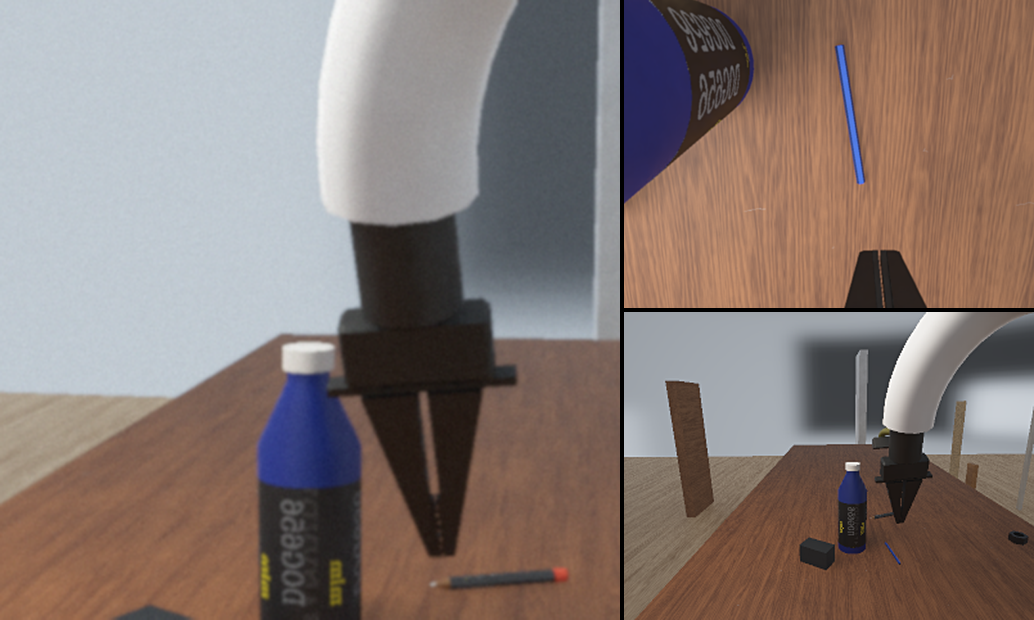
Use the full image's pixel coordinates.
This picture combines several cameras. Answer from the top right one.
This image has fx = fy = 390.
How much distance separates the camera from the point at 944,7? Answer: 20.9 centimeters.
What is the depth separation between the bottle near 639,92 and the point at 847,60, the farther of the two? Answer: 13.7 centimeters.
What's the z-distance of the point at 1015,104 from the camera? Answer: 22.6 centimeters.
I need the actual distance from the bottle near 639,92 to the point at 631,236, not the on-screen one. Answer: 18.9 centimeters.
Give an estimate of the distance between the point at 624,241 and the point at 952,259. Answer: 20.4 centimeters.
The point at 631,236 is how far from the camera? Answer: 23.7 centimeters.
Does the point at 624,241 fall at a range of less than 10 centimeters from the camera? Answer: No.
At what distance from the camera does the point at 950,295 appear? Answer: 25.9 centimeters.
